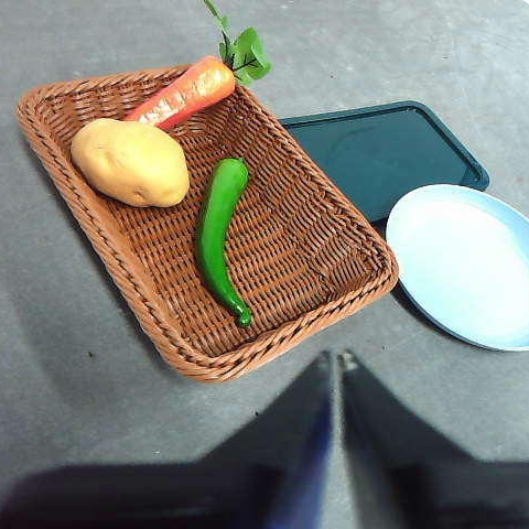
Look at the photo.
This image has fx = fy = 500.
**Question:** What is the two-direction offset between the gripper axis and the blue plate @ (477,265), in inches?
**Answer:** 5.7 to the right, then 4.3 down

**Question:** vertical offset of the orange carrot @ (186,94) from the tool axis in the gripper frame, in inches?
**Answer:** 2.3 up

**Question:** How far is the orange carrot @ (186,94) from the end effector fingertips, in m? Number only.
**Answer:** 0.382

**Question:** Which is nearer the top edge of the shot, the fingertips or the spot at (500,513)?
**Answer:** the fingertips

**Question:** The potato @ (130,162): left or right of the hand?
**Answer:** left

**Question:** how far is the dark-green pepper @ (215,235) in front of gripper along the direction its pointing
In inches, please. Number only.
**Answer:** 10.6

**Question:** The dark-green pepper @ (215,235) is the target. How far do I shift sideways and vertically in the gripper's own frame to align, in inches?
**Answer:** 3.8 to the left, then 1.8 down

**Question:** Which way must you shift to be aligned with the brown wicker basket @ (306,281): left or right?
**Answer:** left

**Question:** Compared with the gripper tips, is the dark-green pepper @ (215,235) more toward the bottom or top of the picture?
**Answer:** top

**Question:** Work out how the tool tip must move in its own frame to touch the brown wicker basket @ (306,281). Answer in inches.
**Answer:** 1.0 to the left, then 3.6 down, then 11.1 forward

